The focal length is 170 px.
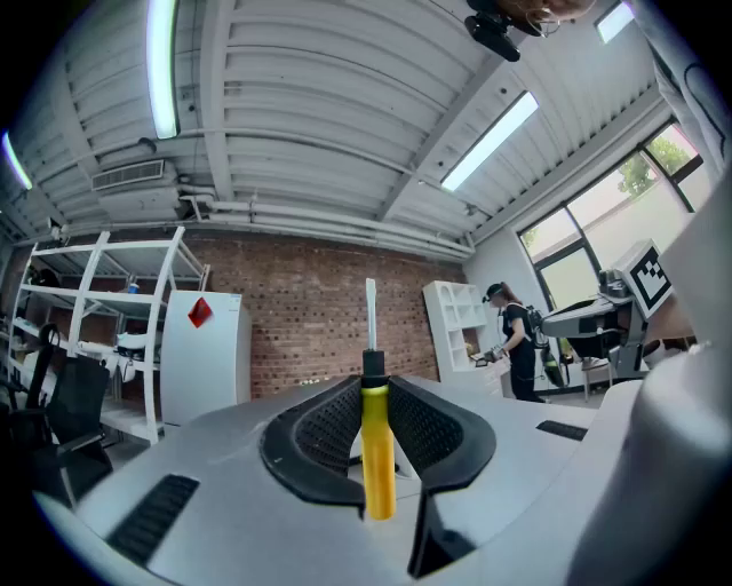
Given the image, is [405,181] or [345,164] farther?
[405,181]

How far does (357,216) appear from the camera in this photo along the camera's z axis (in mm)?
2321

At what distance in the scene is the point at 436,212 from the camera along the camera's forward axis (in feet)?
7.760

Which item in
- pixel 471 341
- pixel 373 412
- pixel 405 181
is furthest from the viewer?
pixel 471 341

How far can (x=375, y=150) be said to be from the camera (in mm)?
1448

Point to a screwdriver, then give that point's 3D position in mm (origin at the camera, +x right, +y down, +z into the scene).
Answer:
(378,446), at (4, 103, 92)

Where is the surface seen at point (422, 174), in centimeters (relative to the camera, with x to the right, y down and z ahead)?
(53.2, -122.3, 156.4)

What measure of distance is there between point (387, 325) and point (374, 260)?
896 millimetres

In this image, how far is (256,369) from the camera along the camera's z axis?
1324mm

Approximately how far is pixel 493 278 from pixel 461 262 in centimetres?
77.2

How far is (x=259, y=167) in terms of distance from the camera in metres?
1.385

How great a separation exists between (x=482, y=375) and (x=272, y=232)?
2.828m

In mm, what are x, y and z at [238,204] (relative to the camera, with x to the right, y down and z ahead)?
(-1301, -860, 1345)

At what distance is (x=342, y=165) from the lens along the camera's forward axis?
61.64 inches

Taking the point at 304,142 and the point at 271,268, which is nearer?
the point at 304,142

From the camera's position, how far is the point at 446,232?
2.827 metres

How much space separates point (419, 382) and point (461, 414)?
0.127 ft

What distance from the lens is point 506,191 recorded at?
1967mm
